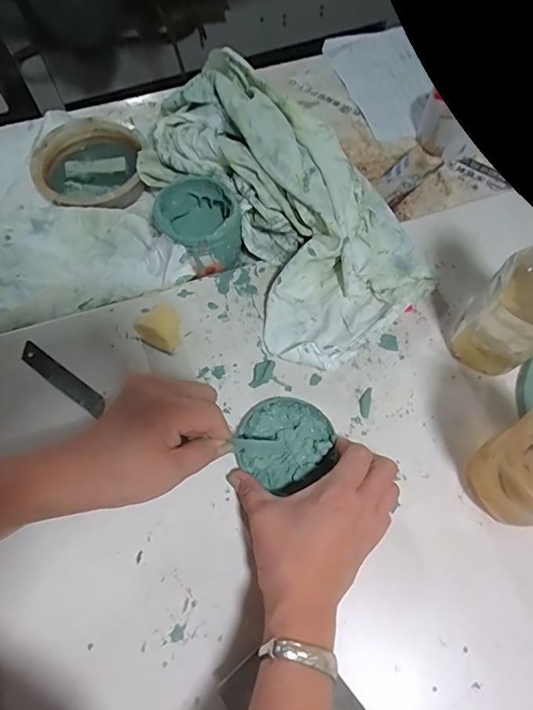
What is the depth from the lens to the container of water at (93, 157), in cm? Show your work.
Edges: (29, 164), (136, 164)
Real size parallel to the image plane ≈ 11.9 cm
Apparent size = 136 − 29 = 107 px
Focal length ≈ 450 px
Distance from the camera = focal length × real size ÷ apparent size = 450 × 11.9 ÷ 107 = 50.0 cm
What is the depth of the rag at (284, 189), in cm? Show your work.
Edges: (185, 83), (370, 338)
Real size parallel to the image plane ≈ 31.2 cm
Apparent size = √((370 − 185)² + (338 − 83)²) = 315 px
Distance from the camera = focal length × real size ÷ apparent size = 450 × 31.2 ÷ 315 = 44.6 cm
